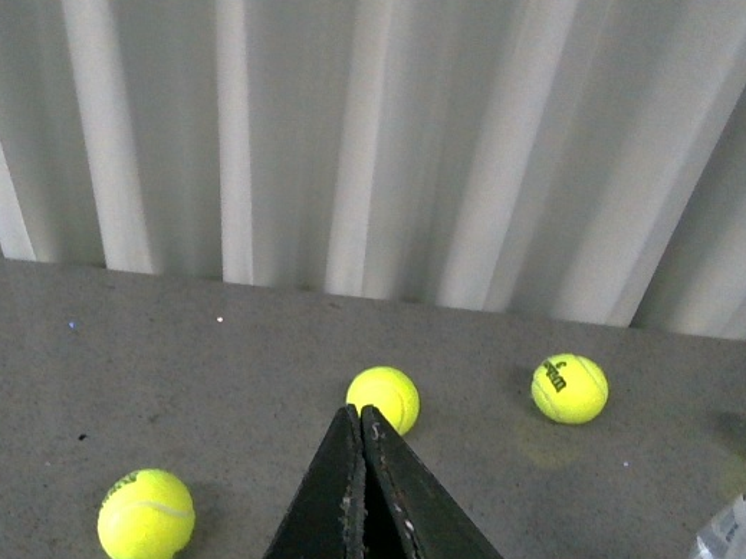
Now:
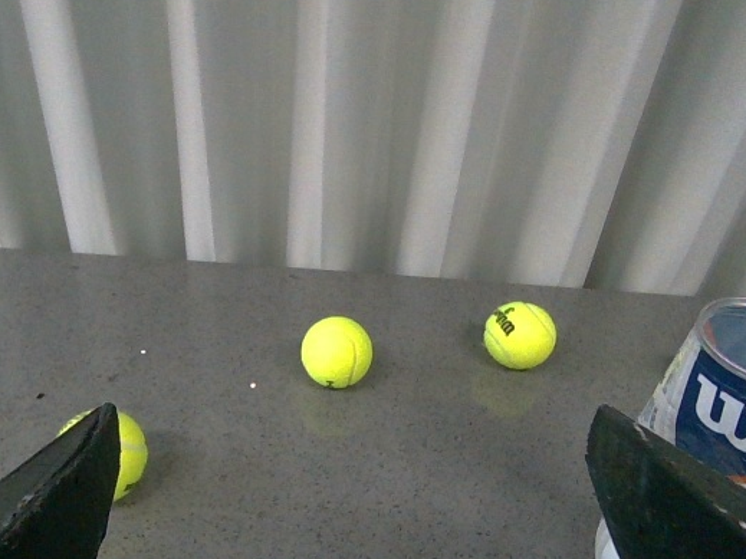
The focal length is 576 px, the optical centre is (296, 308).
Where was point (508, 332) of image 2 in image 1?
[559, 388]
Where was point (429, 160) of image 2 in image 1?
[480, 194]
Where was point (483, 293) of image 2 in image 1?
[527, 331]
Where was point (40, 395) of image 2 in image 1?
[82, 436]
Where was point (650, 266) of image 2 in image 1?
[703, 306]
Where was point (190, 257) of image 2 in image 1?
[227, 279]
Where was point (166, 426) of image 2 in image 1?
[209, 476]
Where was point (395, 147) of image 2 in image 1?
[446, 178]
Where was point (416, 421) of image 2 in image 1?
[462, 480]
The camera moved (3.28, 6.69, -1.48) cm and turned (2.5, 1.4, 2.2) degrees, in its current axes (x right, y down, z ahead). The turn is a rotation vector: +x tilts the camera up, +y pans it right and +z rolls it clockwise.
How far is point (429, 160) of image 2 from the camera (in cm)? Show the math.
Match in image 1: (480, 194)
Lens distortion: small
Corrected for the turn = (480, 194) rotated by (-2.5, -1.4, -2.2) degrees = (459, 214)
Disparity in y = 214 - 160 = 54 px
Pixels from centre = 214 - 308 = -94 px
Depth = (focal length * move down - pixels from centre * move ahead) / disparity = (576 * 6.69 - (-94) * (-1.48)) / 54 = (3853.44 - 139.12) / 54 = 3714.32 / 54 = 68.8 cm
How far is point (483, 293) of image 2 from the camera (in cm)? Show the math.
Match in image 1: (527, 331)
Lens distortion: small
Corrected for the turn = (527, 331) rotated by (-2.5, -1.4, -2.2) degrees = (513, 347)
Disparity in y = 347 - 293 = 54 px
Pixels from centre = 347 - 308 = 39 px
Depth = (focal length * move down - pixels from centre * move ahead) / disparity = (576 * 6.69 - 39 * (-1.48)) / 54 = (3853.44 - (-57.72)) / 54 = 3911.16 / 54 = 72.4 cm
